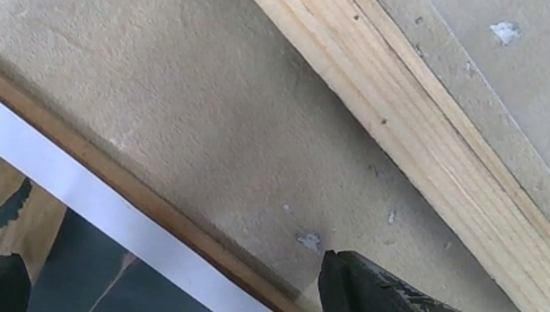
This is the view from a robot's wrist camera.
The estimated depth of point <226, 221> from the camera is 15cm.
The estimated depth of point <438, 203> from the camera is 15cm.
Point <238, 260> lies at roughly 16cm from the camera.
The scene depth at point <411, 8> is 14cm.
